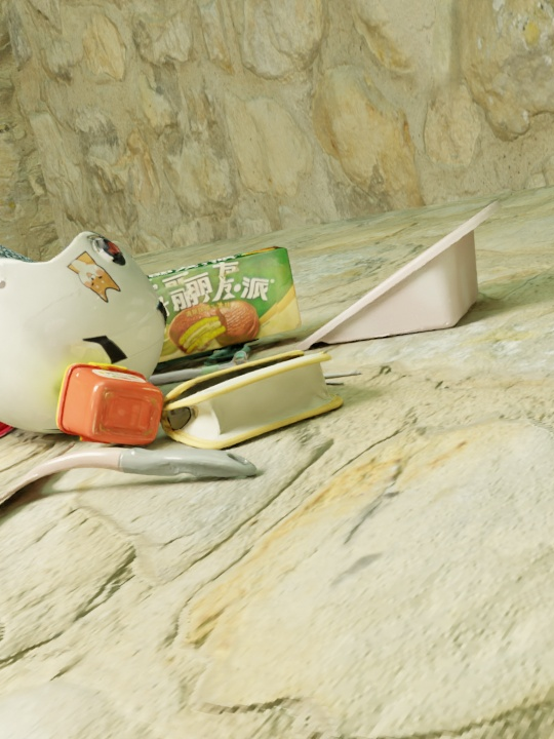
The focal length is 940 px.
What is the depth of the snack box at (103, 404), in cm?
94.2
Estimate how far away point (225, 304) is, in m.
1.252
